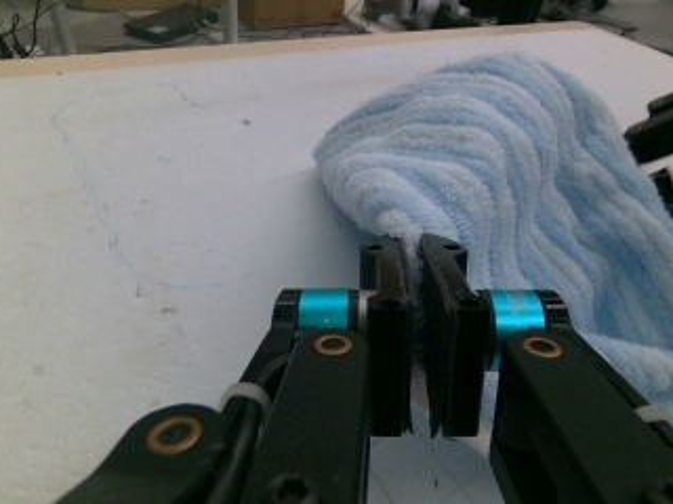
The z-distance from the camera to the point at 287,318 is 8 centimeters.
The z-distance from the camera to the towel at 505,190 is 16 centimeters.
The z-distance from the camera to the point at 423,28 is 230 centimeters.
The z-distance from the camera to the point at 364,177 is 16 centimeters.
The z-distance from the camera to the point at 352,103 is 31 centimeters.
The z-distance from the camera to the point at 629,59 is 48 centimeters.
